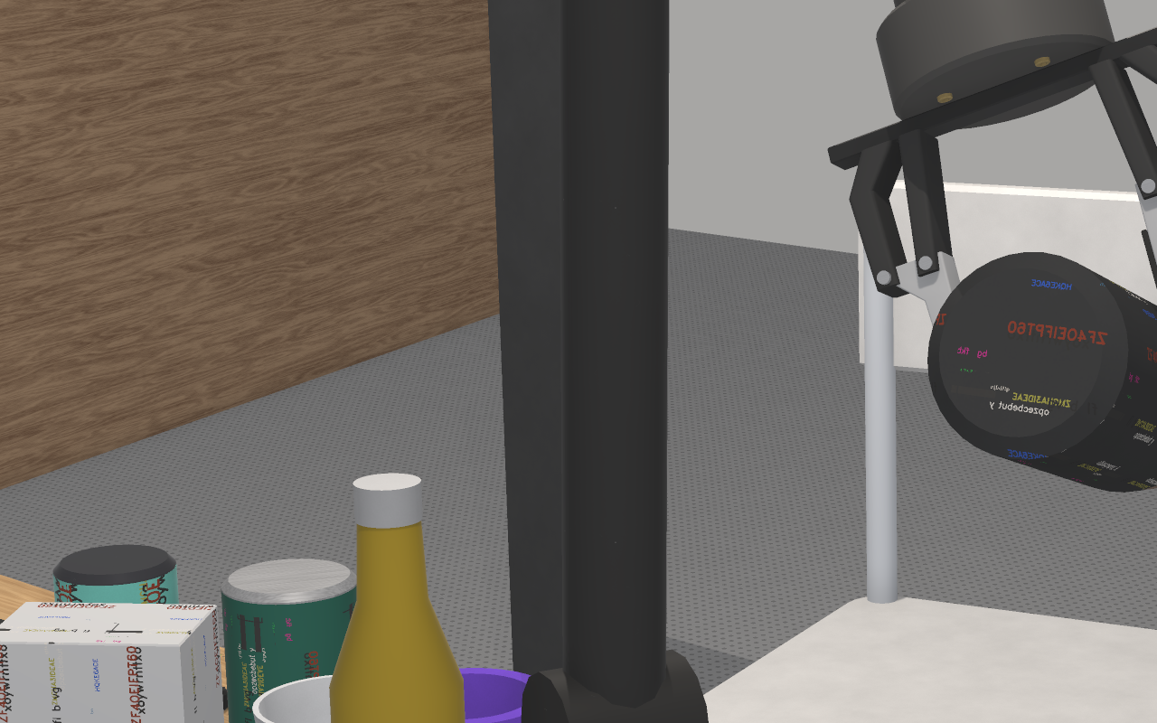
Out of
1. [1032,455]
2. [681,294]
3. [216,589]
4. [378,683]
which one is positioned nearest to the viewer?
[1032,455]

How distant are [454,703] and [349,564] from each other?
3238 mm

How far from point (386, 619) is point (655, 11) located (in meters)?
0.292

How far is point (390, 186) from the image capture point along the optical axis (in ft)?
19.693

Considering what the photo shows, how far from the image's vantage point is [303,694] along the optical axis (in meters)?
1.447

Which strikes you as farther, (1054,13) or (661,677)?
(661,677)

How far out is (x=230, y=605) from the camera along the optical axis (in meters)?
1.544

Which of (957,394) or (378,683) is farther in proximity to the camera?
(378,683)

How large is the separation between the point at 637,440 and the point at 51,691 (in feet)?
0.946

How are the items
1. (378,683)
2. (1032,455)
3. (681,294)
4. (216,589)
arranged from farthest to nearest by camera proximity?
(681,294) → (216,589) → (378,683) → (1032,455)

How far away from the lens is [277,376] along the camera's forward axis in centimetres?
571.1

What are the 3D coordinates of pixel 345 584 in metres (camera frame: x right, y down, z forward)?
(-0.125, 0.119, 1.550)

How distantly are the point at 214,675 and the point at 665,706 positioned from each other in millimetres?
212

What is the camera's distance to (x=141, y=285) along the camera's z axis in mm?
5317

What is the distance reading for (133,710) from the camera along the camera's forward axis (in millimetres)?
1286

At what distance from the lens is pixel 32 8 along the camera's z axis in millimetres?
4997

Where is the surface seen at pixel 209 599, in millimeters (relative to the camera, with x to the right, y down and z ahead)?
(-554, 357, 4336)

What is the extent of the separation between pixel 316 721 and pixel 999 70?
25.64 inches

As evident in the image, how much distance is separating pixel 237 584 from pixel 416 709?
1.014 ft

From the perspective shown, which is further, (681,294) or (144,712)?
(681,294)

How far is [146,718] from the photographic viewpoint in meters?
1.286

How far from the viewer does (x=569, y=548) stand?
4.153ft

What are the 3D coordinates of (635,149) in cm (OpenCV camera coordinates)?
(2.4, -8.8, 120.7)
